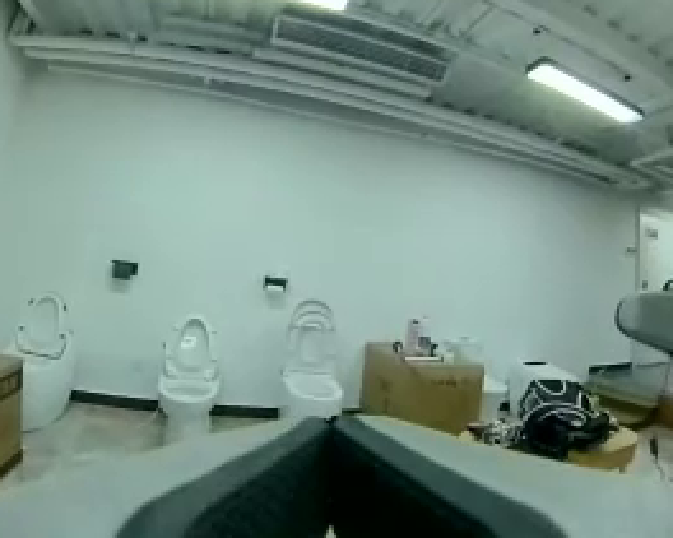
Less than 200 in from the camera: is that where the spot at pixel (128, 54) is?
yes
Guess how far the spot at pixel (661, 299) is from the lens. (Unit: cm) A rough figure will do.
approximately 17 cm
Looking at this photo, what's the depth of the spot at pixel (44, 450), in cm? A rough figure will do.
approximately 178 cm
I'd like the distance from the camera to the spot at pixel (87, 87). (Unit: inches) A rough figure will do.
approximately 99 in
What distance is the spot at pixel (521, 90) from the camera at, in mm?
approximately 2935 mm
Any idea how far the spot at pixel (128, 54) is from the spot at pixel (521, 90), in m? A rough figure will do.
approximately 3.14 m
